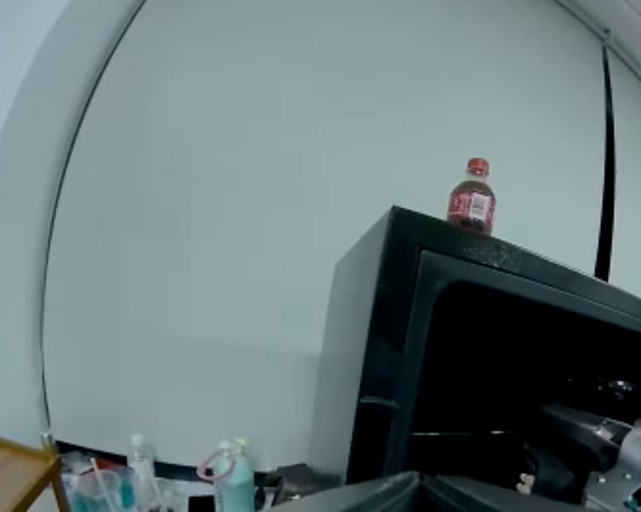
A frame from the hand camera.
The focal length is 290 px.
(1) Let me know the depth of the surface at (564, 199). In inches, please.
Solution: 31.7
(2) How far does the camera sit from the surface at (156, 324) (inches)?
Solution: 27.0
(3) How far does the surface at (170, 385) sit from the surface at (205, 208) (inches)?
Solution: 16.8
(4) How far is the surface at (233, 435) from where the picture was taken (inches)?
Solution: 25.6
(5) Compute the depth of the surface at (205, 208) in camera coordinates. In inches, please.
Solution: 28.5
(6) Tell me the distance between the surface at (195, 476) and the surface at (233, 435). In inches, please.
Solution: 8.1
